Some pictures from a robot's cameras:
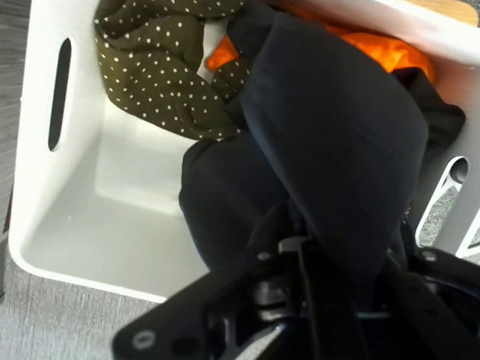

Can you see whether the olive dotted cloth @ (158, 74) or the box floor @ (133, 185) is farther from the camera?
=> the box floor
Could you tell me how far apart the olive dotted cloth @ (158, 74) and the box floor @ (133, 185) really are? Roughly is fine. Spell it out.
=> fifteen centimetres
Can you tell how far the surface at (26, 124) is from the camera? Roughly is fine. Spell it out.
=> thirty centimetres
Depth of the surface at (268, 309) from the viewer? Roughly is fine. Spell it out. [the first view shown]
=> twelve centimetres
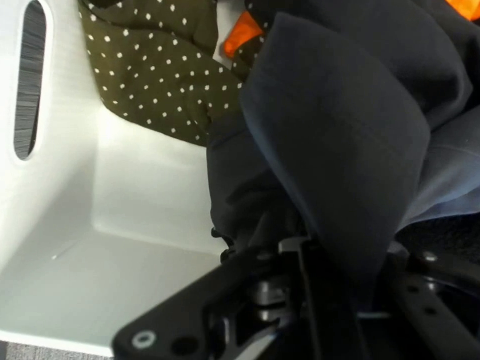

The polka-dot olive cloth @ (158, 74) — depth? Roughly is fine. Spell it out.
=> twenty-nine centimetres
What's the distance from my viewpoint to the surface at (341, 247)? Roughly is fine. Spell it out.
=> eleven centimetres
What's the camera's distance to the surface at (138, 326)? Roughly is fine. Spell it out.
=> nine centimetres
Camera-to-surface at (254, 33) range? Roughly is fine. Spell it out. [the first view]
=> thirty-one centimetres
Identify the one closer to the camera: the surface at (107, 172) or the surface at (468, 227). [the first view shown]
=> the surface at (468, 227)
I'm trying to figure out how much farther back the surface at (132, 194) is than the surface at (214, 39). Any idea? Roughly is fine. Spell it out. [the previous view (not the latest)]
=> eight centimetres
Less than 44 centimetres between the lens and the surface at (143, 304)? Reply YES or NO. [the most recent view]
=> YES
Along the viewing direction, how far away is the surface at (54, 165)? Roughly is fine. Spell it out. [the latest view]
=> thirty centimetres
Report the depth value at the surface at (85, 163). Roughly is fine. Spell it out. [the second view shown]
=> thirty-four centimetres
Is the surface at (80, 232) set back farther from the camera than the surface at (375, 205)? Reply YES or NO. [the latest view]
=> YES
